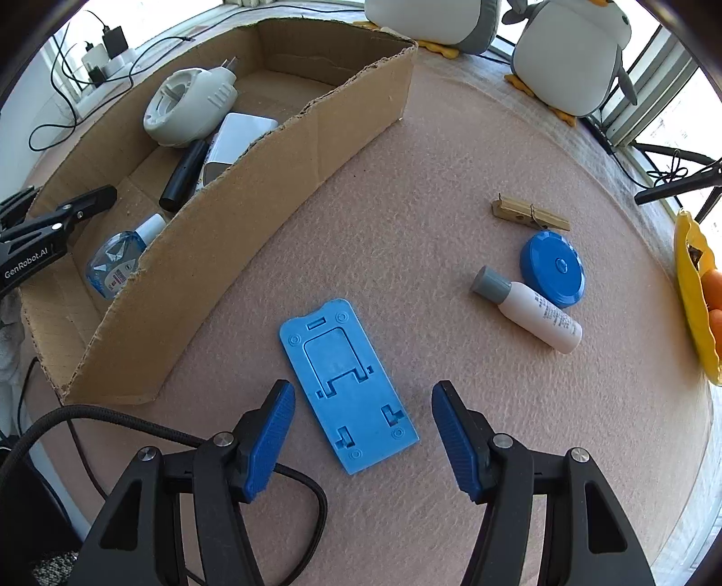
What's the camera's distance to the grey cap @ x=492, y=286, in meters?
0.128m.
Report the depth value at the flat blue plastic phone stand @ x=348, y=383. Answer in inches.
4.8in.
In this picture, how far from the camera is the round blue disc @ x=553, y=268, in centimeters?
13.5cm.
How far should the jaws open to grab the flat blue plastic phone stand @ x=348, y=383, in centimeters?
3.7cm.
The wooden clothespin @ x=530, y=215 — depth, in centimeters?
14.5cm.
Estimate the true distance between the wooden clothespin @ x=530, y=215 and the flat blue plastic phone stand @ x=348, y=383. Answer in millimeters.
148mm.
